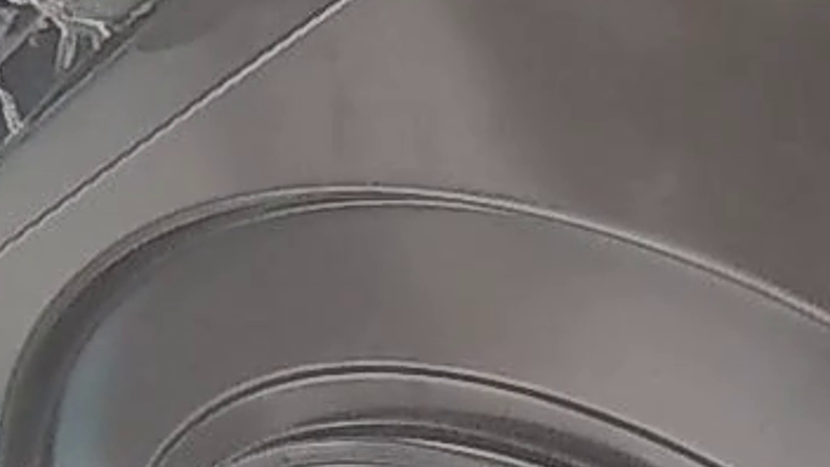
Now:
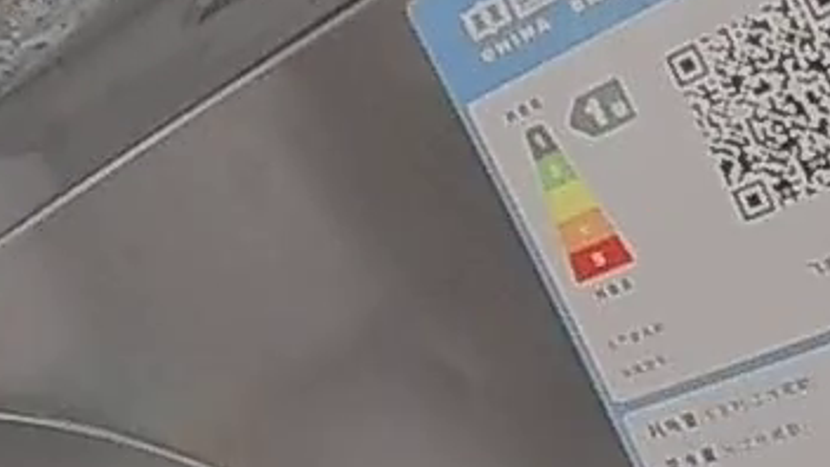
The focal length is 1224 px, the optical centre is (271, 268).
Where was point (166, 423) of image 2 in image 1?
[537, 179]
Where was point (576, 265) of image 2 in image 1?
out of view
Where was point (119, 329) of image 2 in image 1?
[489, 76]
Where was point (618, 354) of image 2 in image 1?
out of view
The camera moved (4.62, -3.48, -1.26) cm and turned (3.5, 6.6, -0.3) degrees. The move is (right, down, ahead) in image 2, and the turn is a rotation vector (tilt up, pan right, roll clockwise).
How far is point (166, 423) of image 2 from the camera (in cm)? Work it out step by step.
In image 1: (537, 179)
Lens distortion: small
With the camera's turn undone = (537, 179) rotated by (-3.5, -6.6, 0.3) degrees = (392, 256)
Shift in x = 392 - 166 = 226 px
Pixels from centre = 392 - 271 = 121 px
Depth = (focal length * move right - pixels from centre * move ahead) / shift = (1224 * 4.62 - 121 * (-1.26)) / 226 = (5654.88 - (-152.46)) / 226 = 5807.34 / 226 = 25.7 cm
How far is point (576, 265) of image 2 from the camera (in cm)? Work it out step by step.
In image 1: out of view, so can't triangulate
Estimated depth ~ 18.6 cm
